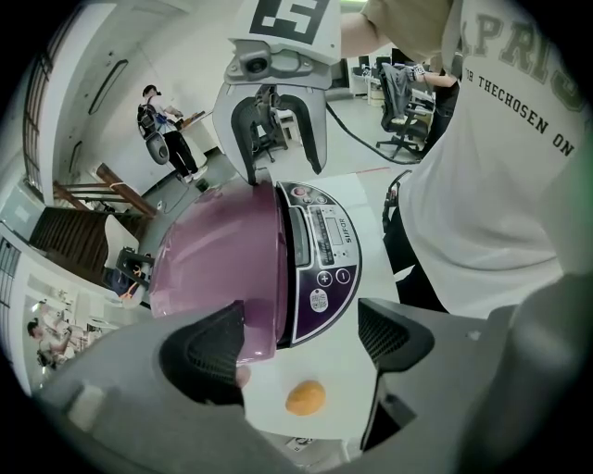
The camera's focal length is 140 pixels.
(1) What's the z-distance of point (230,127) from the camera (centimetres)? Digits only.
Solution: 10.9
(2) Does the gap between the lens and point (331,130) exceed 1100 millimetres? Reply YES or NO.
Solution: YES.
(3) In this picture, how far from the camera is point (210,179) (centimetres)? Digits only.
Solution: 178.9
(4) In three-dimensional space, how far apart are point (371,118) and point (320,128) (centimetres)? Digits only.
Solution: 312.7
